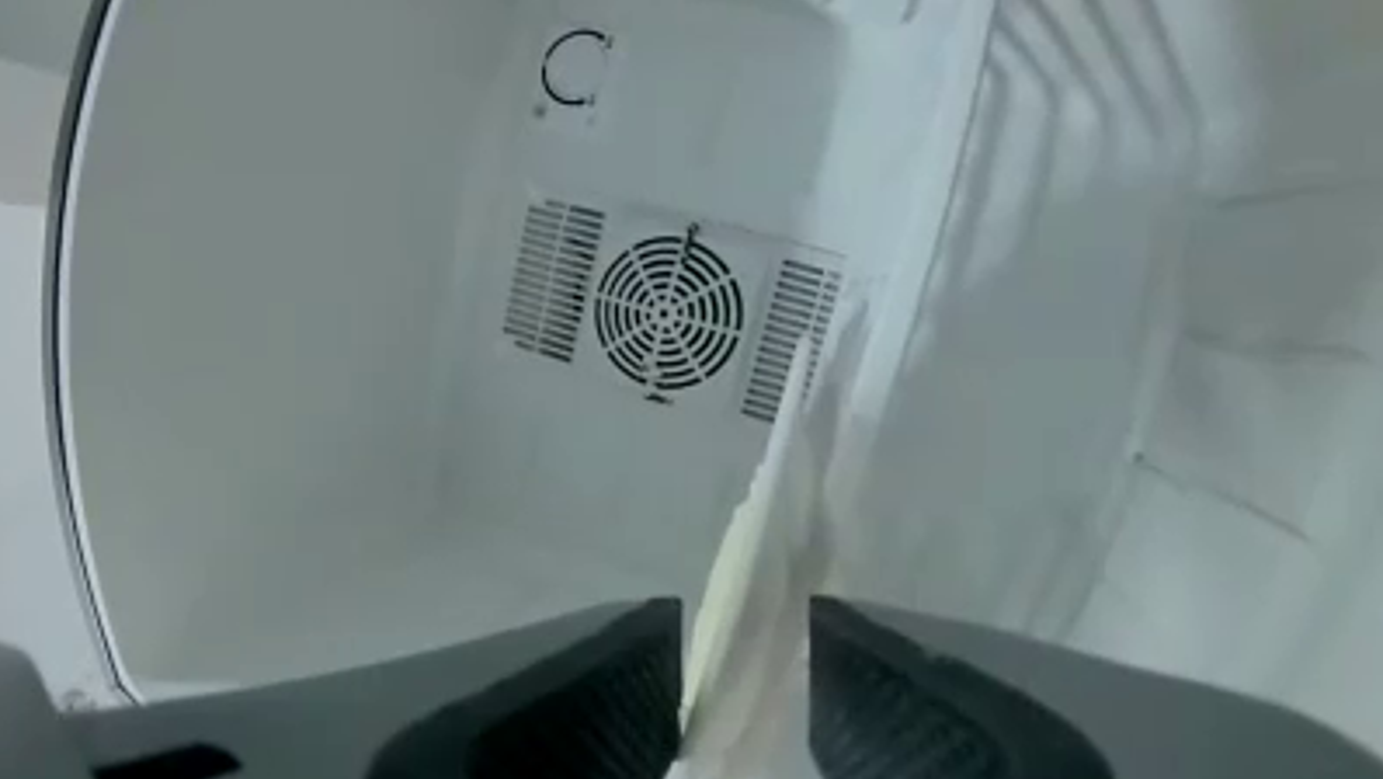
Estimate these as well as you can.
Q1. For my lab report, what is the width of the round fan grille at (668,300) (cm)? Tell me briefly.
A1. The real-world width of the round fan grille at (668,300) is close to 7.8 centimeters.

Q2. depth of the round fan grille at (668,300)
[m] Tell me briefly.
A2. The round fan grille at (668,300) sits 0.266 meters from the camera.

